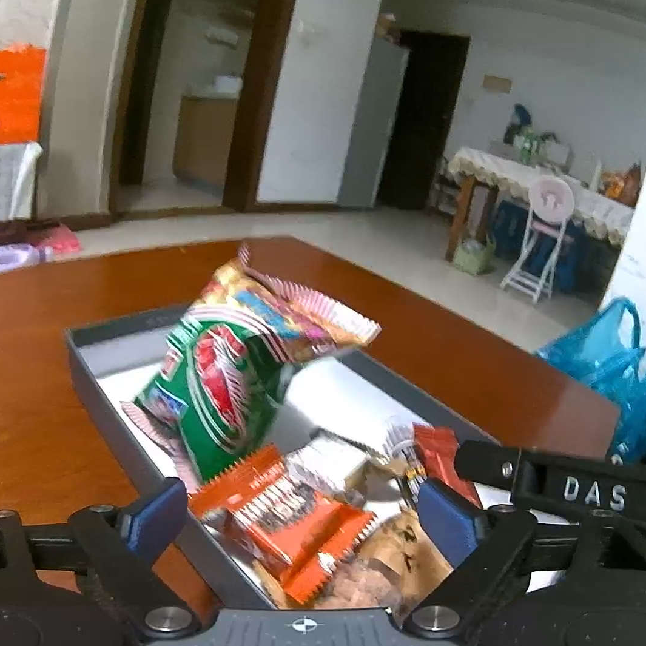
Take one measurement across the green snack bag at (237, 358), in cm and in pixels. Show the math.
Actual span ≈ 12.3 cm
Endpoints: (153, 439), (311, 289)
Apparent span = √((311 − 153)² + (439 − 289)²) = 218 px
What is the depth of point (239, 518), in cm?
18.2
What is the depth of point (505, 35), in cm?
326.9
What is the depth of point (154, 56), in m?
2.816
